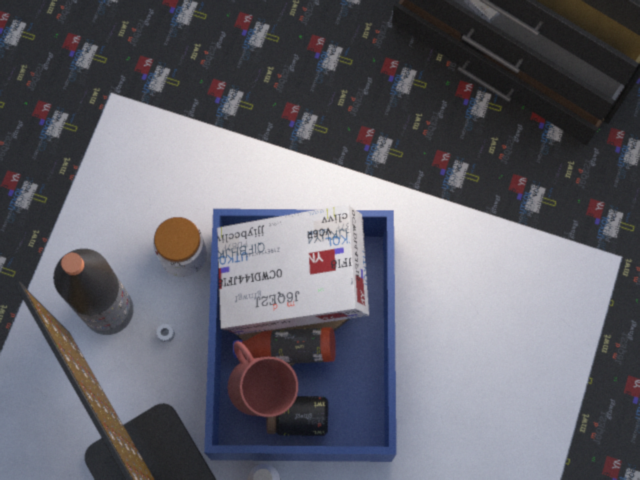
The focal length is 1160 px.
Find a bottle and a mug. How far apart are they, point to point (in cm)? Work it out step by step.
Bottle: at (293, 345), depth ≈ 188.4 cm
Mug: at (261, 384), depth ≈ 188.0 cm
Offset across the image ≈ 8.1 cm
Depth offset = 188.4 − 188.0 = 0.4 cm
Total distance = √(offset across the image² + depth offset²) = √(8.1² + 0.4²) = 8.1 cm
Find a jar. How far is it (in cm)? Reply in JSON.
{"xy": [302, 418], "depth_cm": 187.8}
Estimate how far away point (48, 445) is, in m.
1.930
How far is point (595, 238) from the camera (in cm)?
297.8
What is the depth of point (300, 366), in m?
1.966
